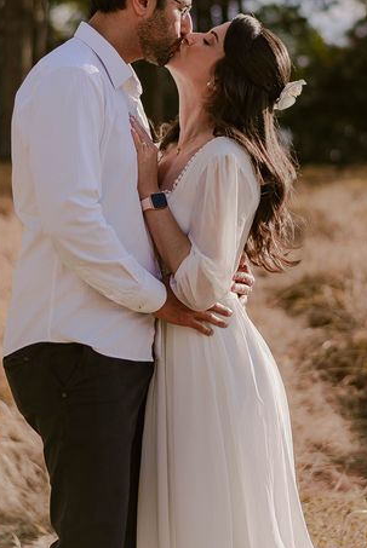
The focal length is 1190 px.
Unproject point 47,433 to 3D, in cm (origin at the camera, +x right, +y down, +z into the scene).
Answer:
(-37, 44, 334)

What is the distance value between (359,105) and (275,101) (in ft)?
106

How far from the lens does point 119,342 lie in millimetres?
3285

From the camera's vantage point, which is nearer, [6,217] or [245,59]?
[245,59]

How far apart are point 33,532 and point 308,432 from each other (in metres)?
1.83

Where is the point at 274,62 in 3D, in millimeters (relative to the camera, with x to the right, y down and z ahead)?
(275, -640, 3569)

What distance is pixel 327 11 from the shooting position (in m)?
27.7

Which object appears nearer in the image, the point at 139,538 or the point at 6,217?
the point at 139,538

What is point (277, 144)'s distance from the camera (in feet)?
12.0

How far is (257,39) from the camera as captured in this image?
358cm

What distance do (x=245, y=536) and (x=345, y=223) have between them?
963 cm

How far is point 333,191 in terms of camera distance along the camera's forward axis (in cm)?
1696

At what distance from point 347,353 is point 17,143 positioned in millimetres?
5171

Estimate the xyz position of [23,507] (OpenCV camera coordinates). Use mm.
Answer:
(-751, 1091, 5729)

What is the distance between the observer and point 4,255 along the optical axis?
9.68 metres

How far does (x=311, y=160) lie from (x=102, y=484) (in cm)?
3381

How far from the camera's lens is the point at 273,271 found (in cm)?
402

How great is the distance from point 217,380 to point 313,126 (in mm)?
32648

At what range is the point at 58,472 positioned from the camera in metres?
3.31

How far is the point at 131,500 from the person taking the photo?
3.59 m
